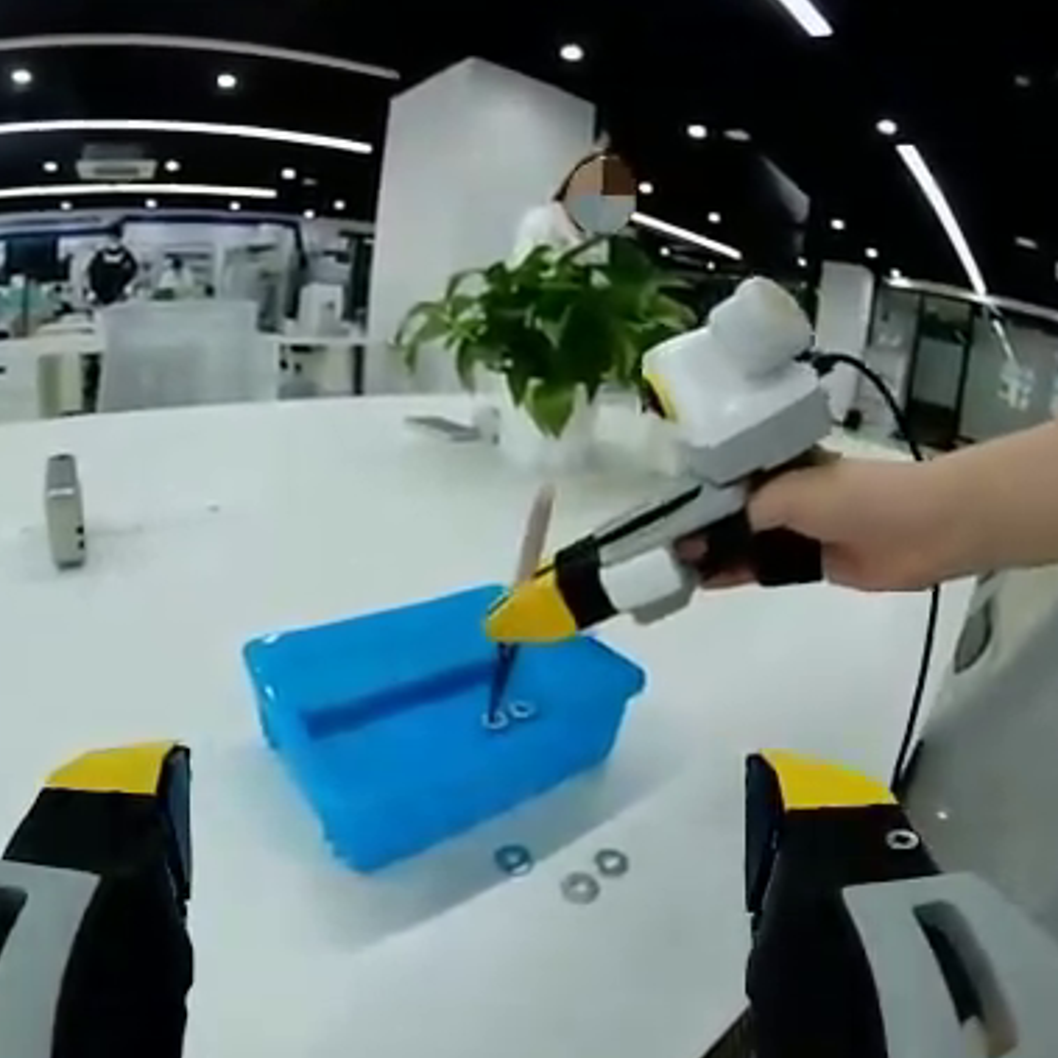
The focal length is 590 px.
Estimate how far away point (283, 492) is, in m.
0.637
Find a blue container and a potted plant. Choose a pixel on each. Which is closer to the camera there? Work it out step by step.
Blue container: at (375, 699), depth ≈ 30.7 cm
Potted plant: at (562, 322), depth ≈ 68.3 cm
Compare the depths: 30.7 < 68.3
Answer: blue container
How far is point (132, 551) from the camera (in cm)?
45.1
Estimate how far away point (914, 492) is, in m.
0.186
